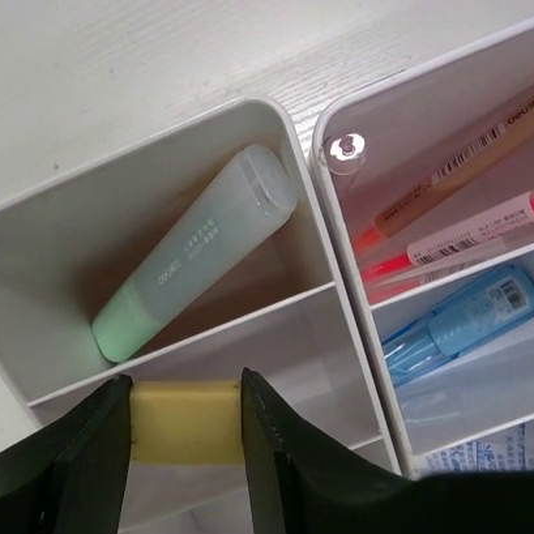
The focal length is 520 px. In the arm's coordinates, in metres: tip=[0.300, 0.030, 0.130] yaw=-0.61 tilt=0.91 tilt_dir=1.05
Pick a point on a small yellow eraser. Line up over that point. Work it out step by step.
Small yellow eraser: pixel (187, 424)
Going straight down, the gripper lands at: (187, 383)
Error right in the picture ≈ 0.002 m
Error up in the picture ≈ -0.010 m
Picture right, in the arm's axes = (cos(yaw), sin(yaw)) = (cos(-0.61), sin(-0.61)) = (0.820, -0.573)
Picture up, in the arm's axes = (-sin(yaw), cos(yaw)) = (0.573, 0.820)
Move = error right × picture right + error up × picture up = 0.002 × (0.820, -0.573) + (-0.010) × (0.573, 0.820) = (-0.004, -0.009) m
Target = tip + move = (0.300, 0.030) + (-0.004, -0.009) = (0.296, 0.021) m
Distance to move = √((-0.004)² + (-0.009)²) = 0.010 m
Lined up to begin with (within 0.02 m)? 0.010 < 0.02, so yes
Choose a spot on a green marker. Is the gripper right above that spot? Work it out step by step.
Green marker: pixel (189, 255)
Going straight down, the gripper lands at: (187, 383)
Error right in the picture ≈ 0.000 m
Error up in the picture ≈ 0.038 m
Picture right, in the arm's axes = (cos(yaw), sin(yaw)) = (cos(-0.61), sin(-0.61)) = (0.820, -0.573)
Picture up, in the arm's axes = (-sin(yaw), cos(yaw)) = (0.573, 0.820)
Move = error right × picture right + error up × picture up = 0.000 × (0.820, -0.573) + 0.038 × (0.573, 0.820) = (0.022, 0.031) m
Target = tip + move = (0.300, 0.030) + (0.022, 0.031) = (0.322, 0.061) m
Distance to move = √(0.022² + 0.031²) = 0.038 m
Lined up (within 0.02 m)? 0.038 ≥ 0.02, so no
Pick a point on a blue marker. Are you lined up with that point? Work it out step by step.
Blue marker: pixel (462, 320)
Going straight down, the gripper lands at: (187, 383)
Error right in the picture ≈ 0.109 m
Error up in the picture ≈ 0.019 m
Picture right, in the arm's axes = (cos(yaw), sin(yaw)) = (cos(-0.61), sin(-0.61)) = (0.820, -0.573)
Picture up, in the arm's axes = (-sin(yaw), cos(yaw)) = (0.573, 0.820)
Move = error right × picture right + error up × picture up = 0.109 × (0.820, -0.573) + 0.019 × (0.573, 0.820) = (0.100, -0.047) m
Target = tip + move = (0.300, 0.030) + (0.100, -0.047) = (0.400, -0.017) m
Distance to move = √(0.100² + (-0.047)²) = 0.110 m
Lined up (within 0.02 m)? 0.110 ≥ 0.02, so no
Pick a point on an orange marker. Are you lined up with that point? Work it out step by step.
Orange marker: pixel (477, 136)
Going straight down, the gripper lands at: (187, 383)
Error right in the picture ≈ 0.094 m
Error up in the picture ≈ 0.079 m
Picture right, in the arm's axes = (cos(yaw), sin(yaw)) = (cos(-0.61), sin(-0.61)) = (0.820, -0.573)
Picture up, in the arm's axes = (-sin(yaw), cos(yaw)) = (0.573, 0.820)
Move = error right × picture right + error up × picture up = 0.094 × (0.820, -0.573) + 0.079 × (0.573, 0.820) = (0.122, 0.011) m
Target = tip + move = (0.300, 0.030) + (0.122, 0.011) = (0.422, 0.041) m
Distance to move = √(0.122² + 0.011²) = 0.122 m
Lined up (within 0.02 m)? 0.122 ≥ 0.02, so no
